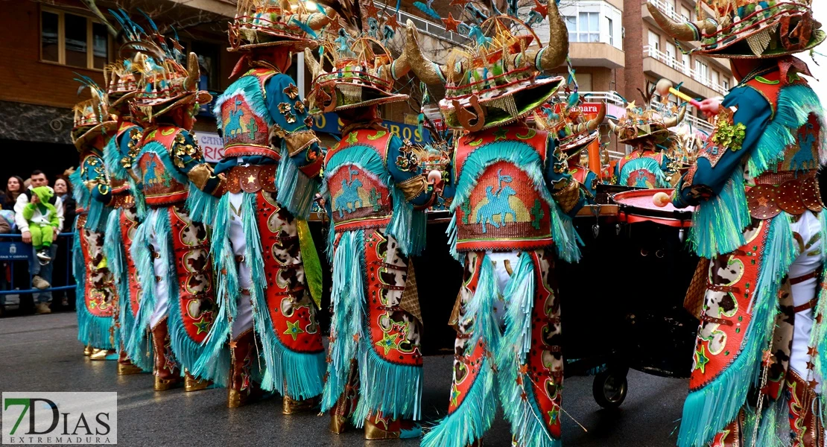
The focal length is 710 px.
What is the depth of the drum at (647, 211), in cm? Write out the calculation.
Opposite edges: (615, 202), (693, 209)
True span: about 38.3 cm
Apparent span = sqrt((693 - 615)^2 + (209 - 202)^2) = 78 px
Distance = focal length * true span / apparent span = 710 * 38.3 / 78 = 348.6 cm
